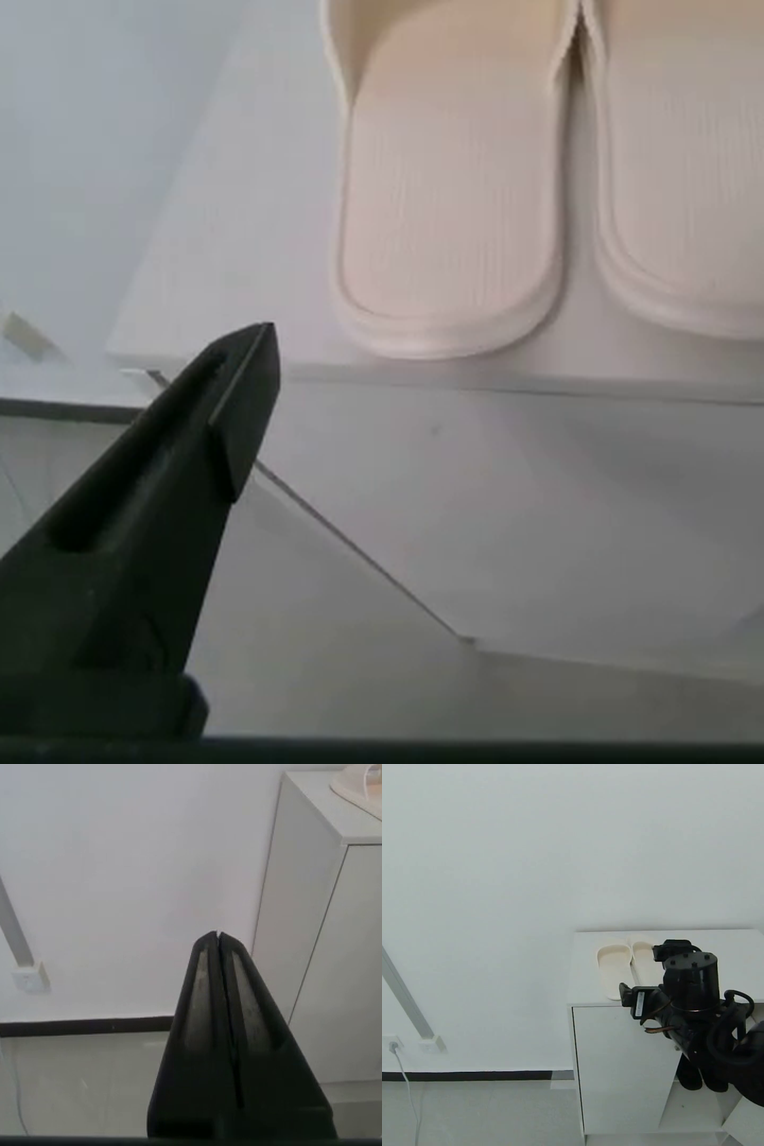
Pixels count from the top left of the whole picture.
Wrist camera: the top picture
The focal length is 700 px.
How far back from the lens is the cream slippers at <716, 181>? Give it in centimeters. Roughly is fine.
22 cm
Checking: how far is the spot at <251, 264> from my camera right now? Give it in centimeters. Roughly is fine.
27 cm
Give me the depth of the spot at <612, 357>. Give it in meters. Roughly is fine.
0.22 m
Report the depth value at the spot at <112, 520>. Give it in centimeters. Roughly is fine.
9 cm
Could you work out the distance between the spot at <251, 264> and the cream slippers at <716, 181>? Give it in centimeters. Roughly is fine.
17 cm
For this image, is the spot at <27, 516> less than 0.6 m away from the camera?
nope
